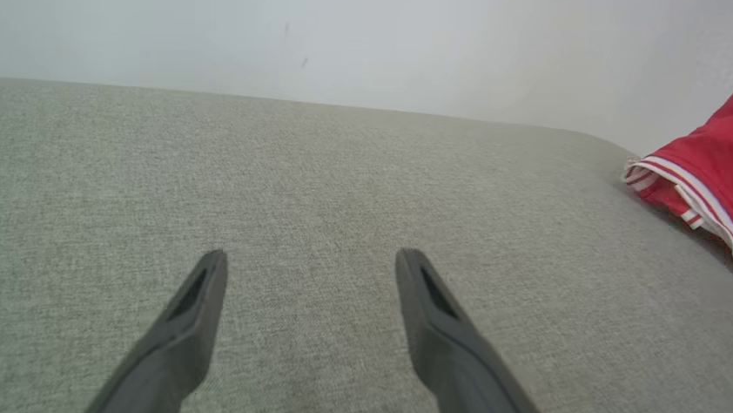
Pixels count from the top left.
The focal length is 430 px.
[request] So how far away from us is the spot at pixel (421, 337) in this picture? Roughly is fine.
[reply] 8 cm.
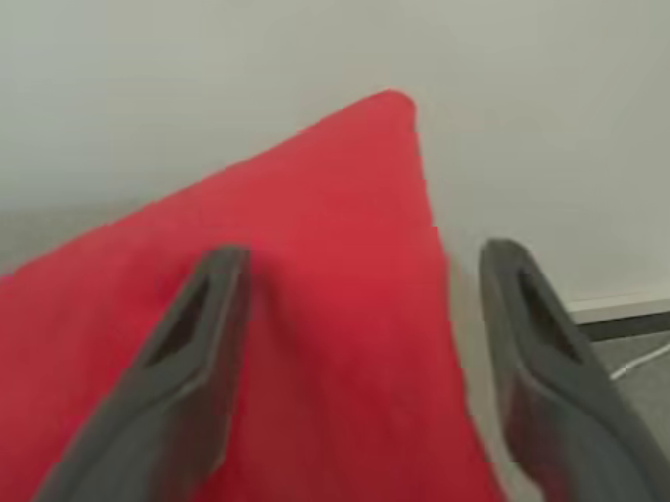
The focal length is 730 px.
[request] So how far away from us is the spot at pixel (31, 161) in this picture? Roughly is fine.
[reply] 48 cm.
